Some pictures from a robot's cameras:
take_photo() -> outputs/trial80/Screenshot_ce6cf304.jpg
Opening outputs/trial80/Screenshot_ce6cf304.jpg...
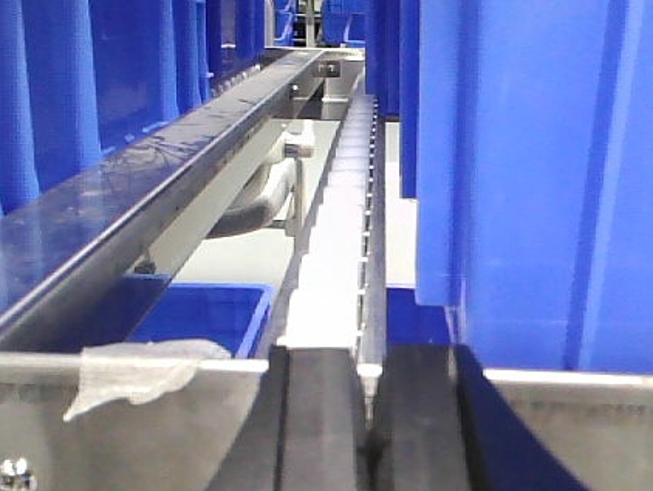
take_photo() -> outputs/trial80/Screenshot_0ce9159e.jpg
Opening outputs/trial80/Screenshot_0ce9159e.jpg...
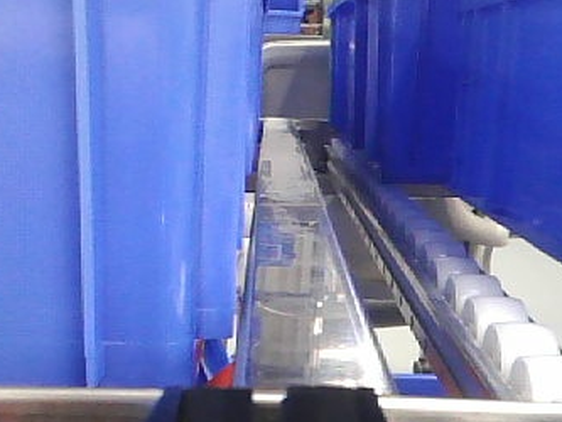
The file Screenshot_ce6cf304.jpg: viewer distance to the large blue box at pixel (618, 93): 16.7 centimetres
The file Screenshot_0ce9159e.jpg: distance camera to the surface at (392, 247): 57.6 centimetres
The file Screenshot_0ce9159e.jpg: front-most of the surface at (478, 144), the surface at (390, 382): the surface at (390, 382)
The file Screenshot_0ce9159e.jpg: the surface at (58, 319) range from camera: 22.4 centimetres
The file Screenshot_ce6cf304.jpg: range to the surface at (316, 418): 9.3 centimetres
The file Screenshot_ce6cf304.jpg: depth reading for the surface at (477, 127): 18.0 centimetres
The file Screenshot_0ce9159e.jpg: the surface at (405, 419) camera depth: 19.3 centimetres
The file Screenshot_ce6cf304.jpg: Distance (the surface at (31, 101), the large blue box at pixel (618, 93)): 20.2 centimetres
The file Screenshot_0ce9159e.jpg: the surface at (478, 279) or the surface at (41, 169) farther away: the surface at (478, 279)
